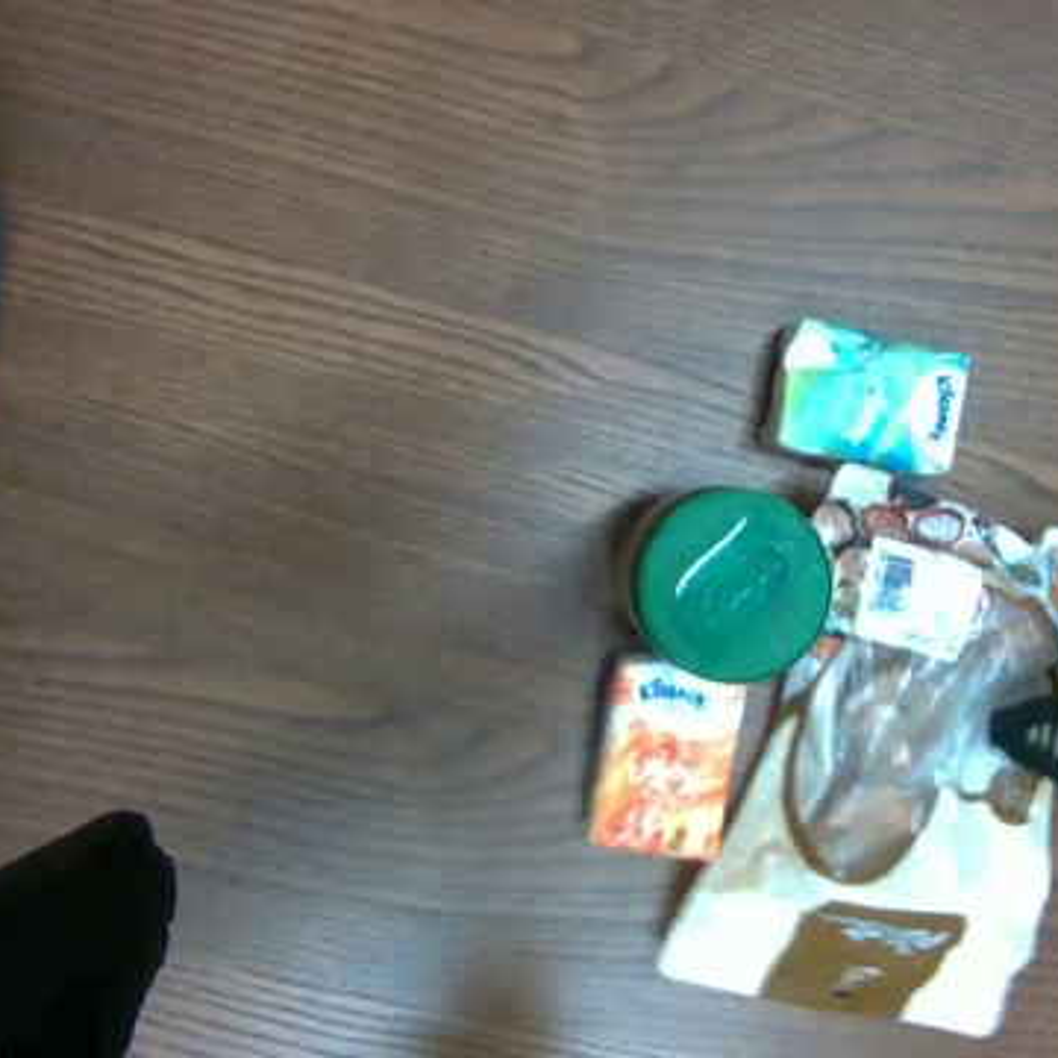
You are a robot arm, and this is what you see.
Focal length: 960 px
Ignore everything else; how wide is the green-lidded can?
6.7 cm
Work out how far the green-lidded can at [724, 556] is from the white label at [918, 606].
11.4 cm
How wide do my fingers need to spread to hold the white label at [918, 606]?
5.0 cm
How far from the camera would you say the green-lidded can is?
31.1 cm
